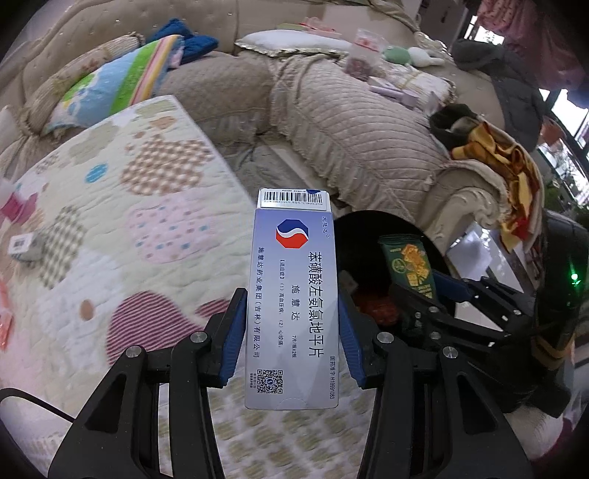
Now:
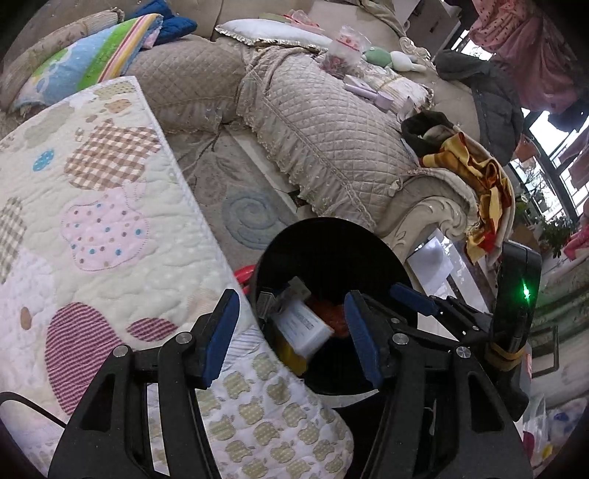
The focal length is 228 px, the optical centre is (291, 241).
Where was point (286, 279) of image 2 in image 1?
hidden
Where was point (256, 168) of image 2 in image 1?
[295, 174]
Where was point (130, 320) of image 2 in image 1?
[198, 303]
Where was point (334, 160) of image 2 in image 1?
[369, 160]
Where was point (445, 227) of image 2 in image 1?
[479, 217]
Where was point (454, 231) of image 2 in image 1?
[488, 220]
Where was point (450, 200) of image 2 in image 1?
[482, 190]
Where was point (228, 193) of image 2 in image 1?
hidden
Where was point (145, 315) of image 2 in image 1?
[213, 298]
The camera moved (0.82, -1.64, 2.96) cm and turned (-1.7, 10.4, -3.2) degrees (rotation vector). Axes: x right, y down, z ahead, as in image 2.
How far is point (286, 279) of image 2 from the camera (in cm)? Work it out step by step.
Match in image 1: hidden, so can't triangulate
Depth by eye ≈ 36.6 cm
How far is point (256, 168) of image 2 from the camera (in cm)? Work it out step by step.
Match in image 1: (295, 174)
Lens distortion: small
Corrected for the turn = (295, 174) rotated by (1.7, -10.4, 3.2) degrees = (257, 165)
Parallax in y = 165 − 168 = -3 px, too small to triangulate
Depth by eye ≈ 93.5 cm
